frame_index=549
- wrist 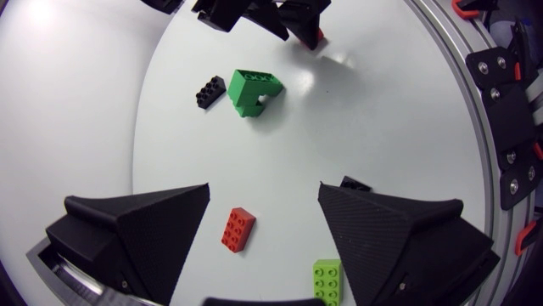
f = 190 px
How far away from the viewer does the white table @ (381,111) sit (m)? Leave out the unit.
0.186
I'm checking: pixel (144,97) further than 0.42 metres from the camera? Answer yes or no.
Yes
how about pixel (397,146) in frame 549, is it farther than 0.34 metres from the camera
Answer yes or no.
No
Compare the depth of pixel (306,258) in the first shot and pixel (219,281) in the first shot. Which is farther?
pixel (219,281) in the first shot
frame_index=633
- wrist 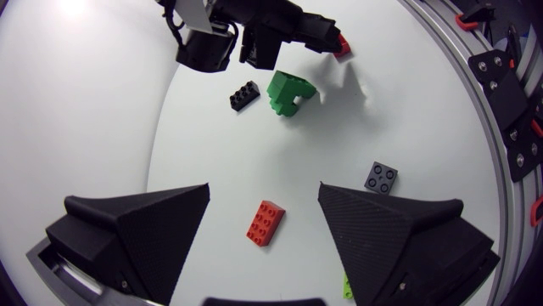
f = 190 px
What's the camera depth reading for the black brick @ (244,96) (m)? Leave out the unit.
0.374
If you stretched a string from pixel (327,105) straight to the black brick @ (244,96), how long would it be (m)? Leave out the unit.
0.168
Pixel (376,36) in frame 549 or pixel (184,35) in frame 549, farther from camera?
pixel (184,35) in frame 549
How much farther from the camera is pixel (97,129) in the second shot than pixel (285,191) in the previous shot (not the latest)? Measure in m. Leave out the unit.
0.266
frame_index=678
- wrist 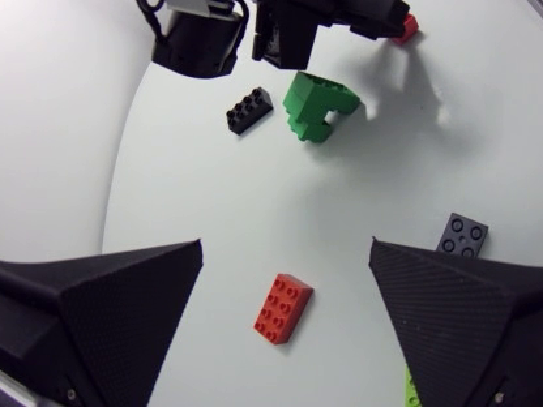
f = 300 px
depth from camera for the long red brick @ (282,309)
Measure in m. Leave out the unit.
0.258
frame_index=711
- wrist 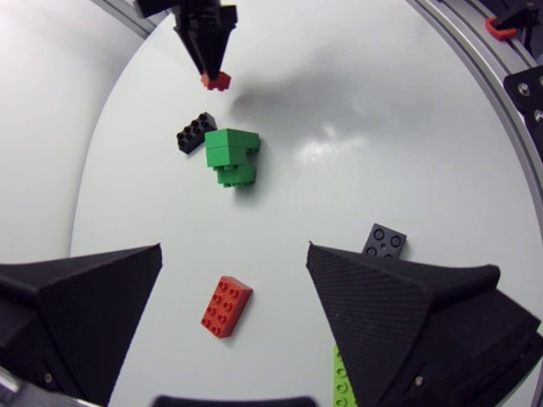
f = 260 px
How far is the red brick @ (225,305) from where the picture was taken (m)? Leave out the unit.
0.249
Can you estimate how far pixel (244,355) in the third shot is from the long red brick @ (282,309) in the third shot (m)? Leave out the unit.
0.088
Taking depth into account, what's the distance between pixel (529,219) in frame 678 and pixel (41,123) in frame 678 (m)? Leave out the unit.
0.890
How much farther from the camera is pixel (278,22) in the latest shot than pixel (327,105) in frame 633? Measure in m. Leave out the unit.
0.088
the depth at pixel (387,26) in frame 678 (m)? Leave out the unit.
0.197
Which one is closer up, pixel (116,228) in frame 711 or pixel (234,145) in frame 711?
pixel (234,145) in frame 711
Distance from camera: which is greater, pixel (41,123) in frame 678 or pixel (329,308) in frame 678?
pixel (41,123) in frame 678
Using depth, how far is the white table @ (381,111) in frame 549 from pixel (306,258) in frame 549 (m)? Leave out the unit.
0.197
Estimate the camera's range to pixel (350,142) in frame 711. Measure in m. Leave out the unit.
0.254
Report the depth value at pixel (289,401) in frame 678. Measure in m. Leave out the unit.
0.247
